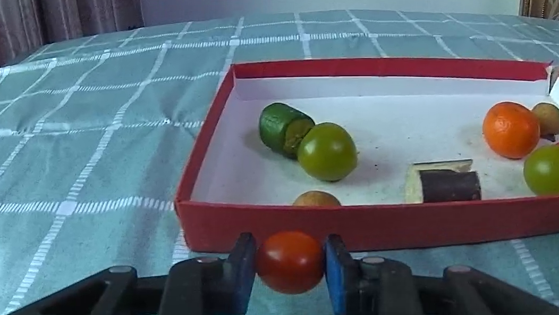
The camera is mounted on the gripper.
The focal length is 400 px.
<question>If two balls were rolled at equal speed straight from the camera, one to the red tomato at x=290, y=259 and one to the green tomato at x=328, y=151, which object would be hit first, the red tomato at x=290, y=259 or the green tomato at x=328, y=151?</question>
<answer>the red tomato</answer>
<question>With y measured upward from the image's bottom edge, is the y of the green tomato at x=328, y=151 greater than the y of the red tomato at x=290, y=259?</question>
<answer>yes</answer>
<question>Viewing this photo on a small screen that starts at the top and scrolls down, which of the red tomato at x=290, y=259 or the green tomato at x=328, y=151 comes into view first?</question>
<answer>the green tomato</answer>
